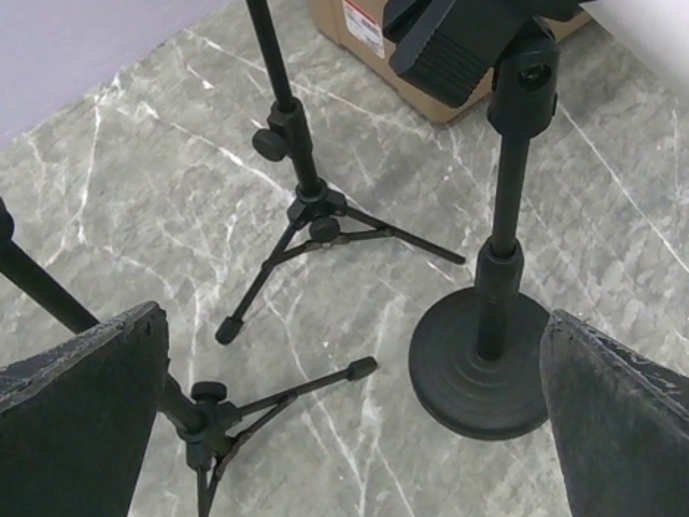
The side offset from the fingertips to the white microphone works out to 93mm to the right.
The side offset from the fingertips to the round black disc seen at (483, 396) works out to 73mm to the right.
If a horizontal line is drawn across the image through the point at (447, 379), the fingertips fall above it.
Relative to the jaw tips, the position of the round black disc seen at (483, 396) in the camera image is lower.
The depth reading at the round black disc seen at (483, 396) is 419mm.
